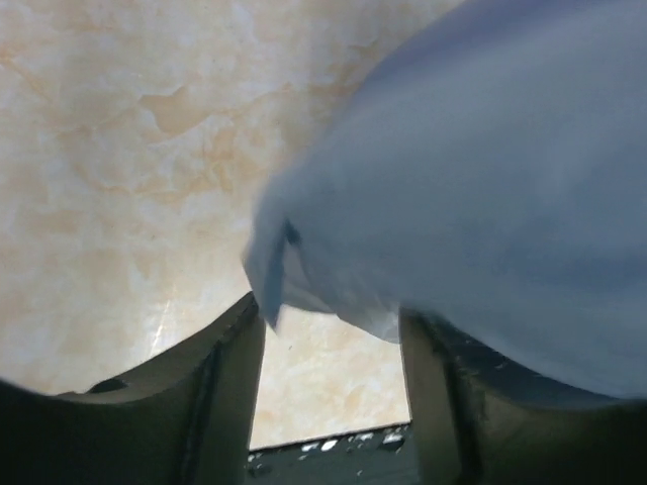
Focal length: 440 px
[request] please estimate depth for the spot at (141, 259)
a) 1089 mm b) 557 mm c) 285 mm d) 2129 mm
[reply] c)
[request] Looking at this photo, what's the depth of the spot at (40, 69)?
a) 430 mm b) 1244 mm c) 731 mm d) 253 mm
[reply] d)
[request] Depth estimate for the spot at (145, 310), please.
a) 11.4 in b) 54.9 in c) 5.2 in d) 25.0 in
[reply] a)
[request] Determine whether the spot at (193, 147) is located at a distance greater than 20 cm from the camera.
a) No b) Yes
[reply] b)
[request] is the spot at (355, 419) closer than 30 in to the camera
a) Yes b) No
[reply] a)
